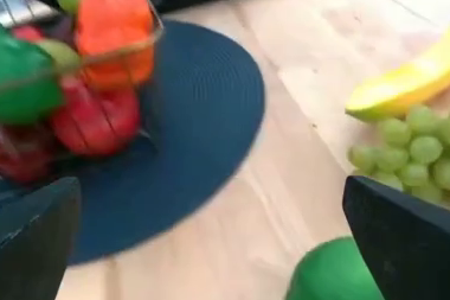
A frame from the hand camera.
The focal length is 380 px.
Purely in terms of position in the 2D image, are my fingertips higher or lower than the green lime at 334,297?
higher
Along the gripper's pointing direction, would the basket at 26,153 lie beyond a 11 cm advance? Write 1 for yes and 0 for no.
1
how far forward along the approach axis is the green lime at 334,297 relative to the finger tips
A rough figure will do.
about 6 cm
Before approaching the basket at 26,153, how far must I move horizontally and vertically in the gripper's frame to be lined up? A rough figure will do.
13 cm to the left, 8 cm down
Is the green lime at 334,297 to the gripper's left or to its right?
right
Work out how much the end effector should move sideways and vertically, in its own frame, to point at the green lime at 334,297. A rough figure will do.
7 cm to the right, 10 cm down
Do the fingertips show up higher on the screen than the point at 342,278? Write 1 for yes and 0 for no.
1
